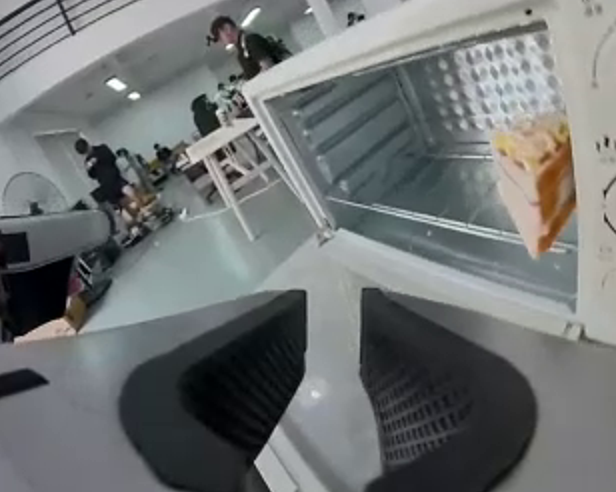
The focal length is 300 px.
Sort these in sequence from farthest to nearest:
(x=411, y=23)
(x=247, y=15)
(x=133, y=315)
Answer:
(x=247, y=15) > (x=133, y=315) > (x=411, y=23)

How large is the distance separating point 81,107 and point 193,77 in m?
3.022

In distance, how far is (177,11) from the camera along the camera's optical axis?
303.5 cm

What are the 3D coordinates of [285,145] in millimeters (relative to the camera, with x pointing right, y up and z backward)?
(-30, 122, -357)

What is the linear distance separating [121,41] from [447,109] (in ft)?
14.263

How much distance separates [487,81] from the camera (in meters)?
0.315

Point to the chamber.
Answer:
(435, 161)

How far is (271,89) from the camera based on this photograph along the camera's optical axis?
27.4 centimetres

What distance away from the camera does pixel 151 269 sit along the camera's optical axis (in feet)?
9.193

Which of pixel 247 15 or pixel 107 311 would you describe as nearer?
pixel 107 311

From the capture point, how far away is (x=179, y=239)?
122.16 inches

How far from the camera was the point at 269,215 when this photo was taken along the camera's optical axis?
2496 millimetres

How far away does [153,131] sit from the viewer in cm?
687.7

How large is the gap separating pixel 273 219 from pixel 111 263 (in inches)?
96.00

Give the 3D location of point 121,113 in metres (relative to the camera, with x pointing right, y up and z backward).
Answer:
(-4.682, 2.918, -6.324)

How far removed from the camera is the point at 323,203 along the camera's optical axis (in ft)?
1.340

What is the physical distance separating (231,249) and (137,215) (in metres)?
2.603

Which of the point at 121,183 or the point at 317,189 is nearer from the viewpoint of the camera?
the point at 317,189
